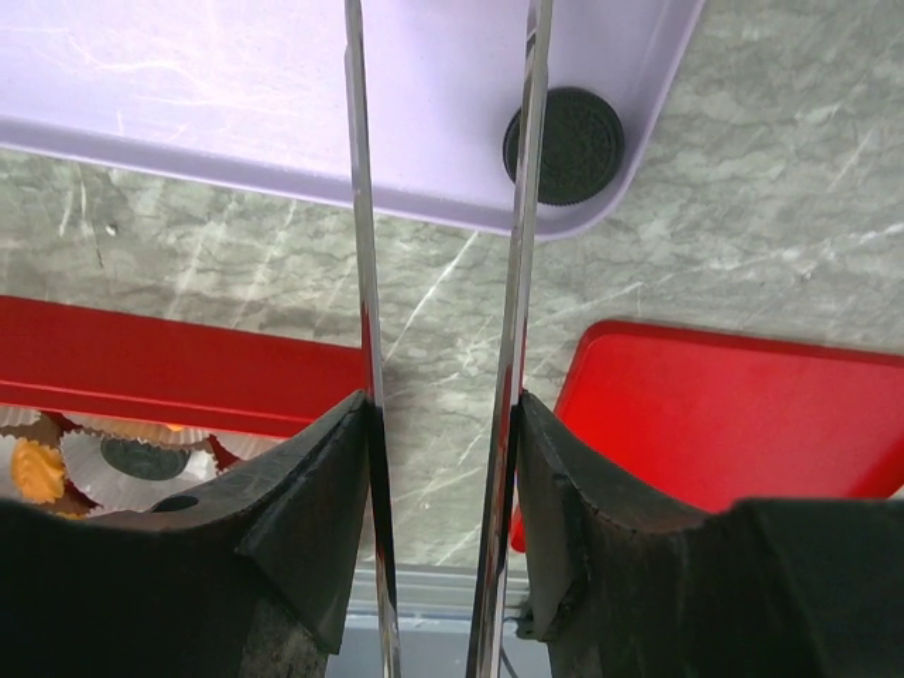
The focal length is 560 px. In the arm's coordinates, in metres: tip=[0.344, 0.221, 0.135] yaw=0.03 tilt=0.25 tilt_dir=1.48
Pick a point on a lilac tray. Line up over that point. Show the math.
Lilac tray: pixel (223, 91)
Where the gripper would land: (444, 231)
Gap right in the picture ≈ -0.082 m
Gap up in the picture ≈ 0.055 m
Picture right, in the arm's axes = (cos(yaw), sin(yaw)) = (cos(0.03), sin(0.03)) = (1.000, 0.030)
Picture up, in the arm's axes = (-sin(yaw), cos(yaw)) = (-0.030, 1.000)
Move = gap right * picture right + gap up * picture up = -0.082 * (1.000, 0.030) + 0.055 * (-0.030, 1.000) = (-0.084, 0.053) m
Target = tip + move = (0.344, 0.221) + (-0.084, 0.053) = (0.260, 0.274) m
Length of the move = sqrt((-0.084)^2 + 0.053^2) = 0.099 m
Lined up before the move (within 0.02 m)? 0.099 >= 0.02, so no
